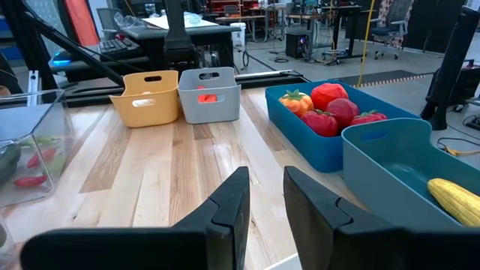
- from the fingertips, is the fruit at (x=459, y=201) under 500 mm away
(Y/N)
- Y
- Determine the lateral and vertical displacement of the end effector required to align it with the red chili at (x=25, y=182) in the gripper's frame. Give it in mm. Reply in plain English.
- It's 316 mm to the left and 121 mm down in the gripper's frame.
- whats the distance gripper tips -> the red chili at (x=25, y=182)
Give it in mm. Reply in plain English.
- 391 mm away.
